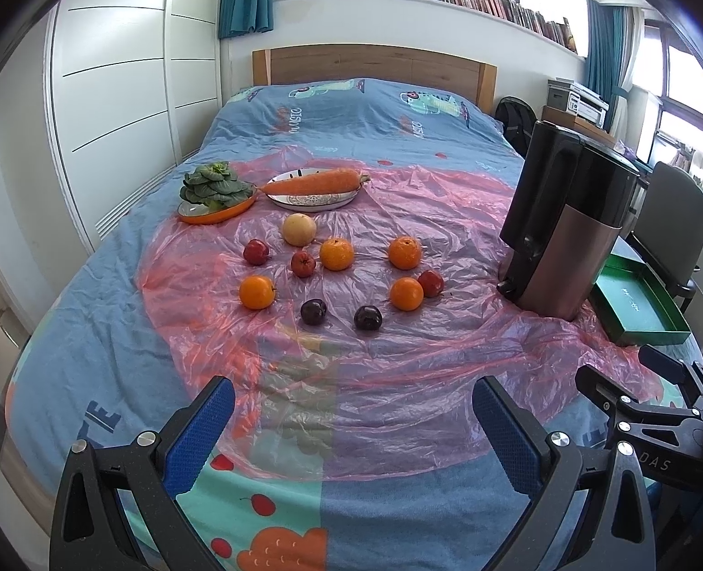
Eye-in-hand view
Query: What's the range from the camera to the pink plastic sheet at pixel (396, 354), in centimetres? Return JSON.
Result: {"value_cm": 27}
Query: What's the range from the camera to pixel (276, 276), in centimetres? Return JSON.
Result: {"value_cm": 35}
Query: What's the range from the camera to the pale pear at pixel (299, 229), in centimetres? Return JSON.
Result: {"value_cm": 40}
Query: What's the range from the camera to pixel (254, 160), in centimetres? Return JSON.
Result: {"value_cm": 62}
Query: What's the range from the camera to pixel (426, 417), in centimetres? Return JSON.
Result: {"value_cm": 22}
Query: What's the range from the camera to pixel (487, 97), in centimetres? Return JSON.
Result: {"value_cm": 139}
